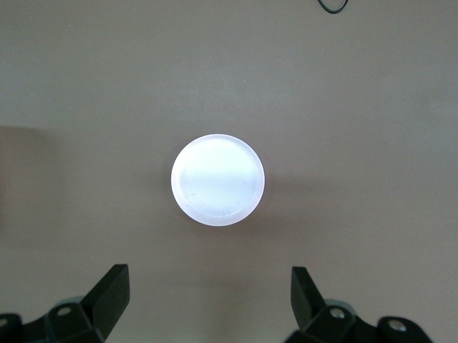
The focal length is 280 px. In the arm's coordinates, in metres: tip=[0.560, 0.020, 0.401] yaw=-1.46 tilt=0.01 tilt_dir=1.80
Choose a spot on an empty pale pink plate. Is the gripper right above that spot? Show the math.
Empty pale pink plate: pixel (218, 180)
Spot straight below the gripper: (226, 179)
Gap right in the image ~ -0.015 m
Gap up in the image ~ -0.001 m
Image right, in the arm's axes = (cos(yaw), sin(yaw)) = (cos(-1.46), sin(-1.46)) = (0.111, -0.994)
Image up, in the arm's axes = (-sin(yaw), cos(yaw)) = (0.994, 0.111)
Move = gap right * image right + gap up * image up = -0.015 * (0.111, -0.994) + (-0.001) * (0.994, 0.111) = (-0.003, 0.015) m
Target = tip + move = (0.560, 0.020) + (-0.003, 0.015) = (0.557, 0.035) m
Distance to move = sqrt((-0.003)**2 + 0.015**2) = 0.015 m
Lined up (within 0.02 m)? 0.015 < 0.02, so yes
